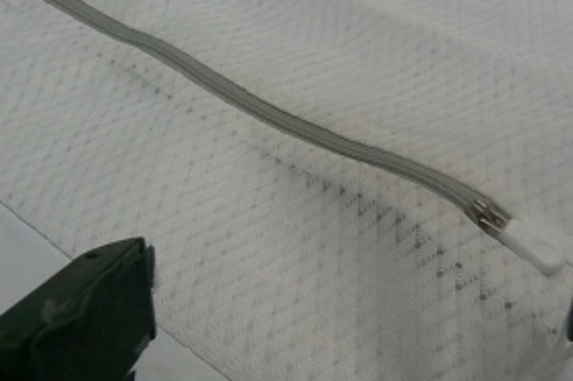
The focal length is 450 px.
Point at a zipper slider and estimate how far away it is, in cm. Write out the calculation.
Position in the image: (534, 247)
Endpoints: (473, 205), (560, 265)
Size in pixels = sqrt((560 - 473)^2 + (265 - 205)^2) = 106 px
Real size: about 3.3 cm
Distance = focal length * real size / size in pixels = 450 * 3.3 / 106 = 14.0 cm
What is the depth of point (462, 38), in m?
0.206
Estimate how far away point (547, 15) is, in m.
0.214
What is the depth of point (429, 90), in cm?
19.2
